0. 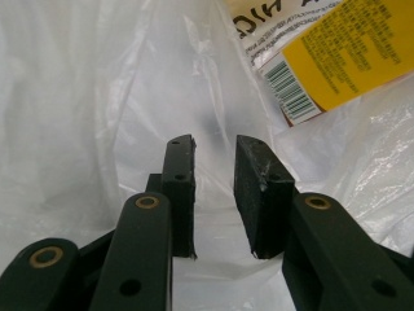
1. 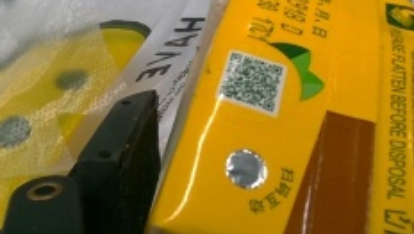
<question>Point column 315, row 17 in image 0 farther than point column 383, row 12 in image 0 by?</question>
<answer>approx. 9.5 cm</answer>
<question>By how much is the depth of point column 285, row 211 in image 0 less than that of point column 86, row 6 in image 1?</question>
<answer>8.6 cm</answer>
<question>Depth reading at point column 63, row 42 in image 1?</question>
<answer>approx. 15.2 cm</answer>
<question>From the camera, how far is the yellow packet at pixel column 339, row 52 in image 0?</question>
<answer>approx. 13.1 cm</answer>
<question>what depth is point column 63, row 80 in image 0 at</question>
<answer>approx. 11.6 cm</answer>
